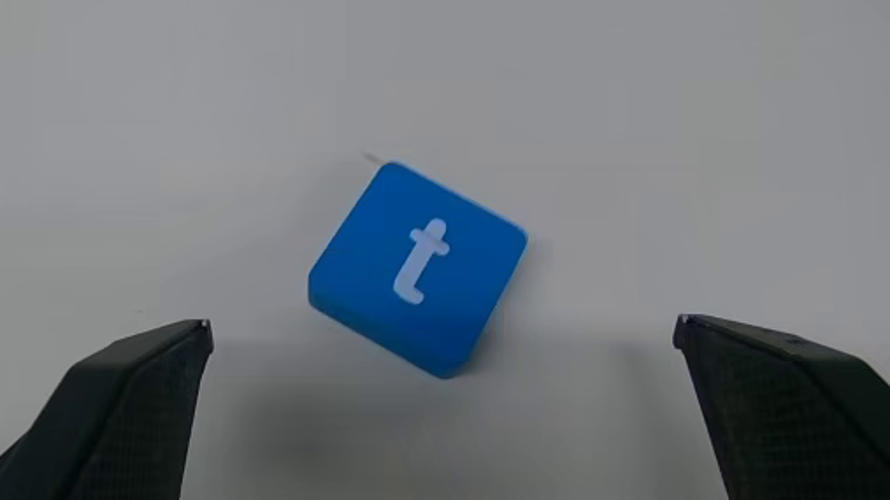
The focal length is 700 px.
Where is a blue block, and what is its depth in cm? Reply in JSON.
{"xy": [413, 272], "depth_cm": 11.5}
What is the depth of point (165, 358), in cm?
8.4
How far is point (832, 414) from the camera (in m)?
0.07
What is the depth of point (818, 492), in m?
0.07
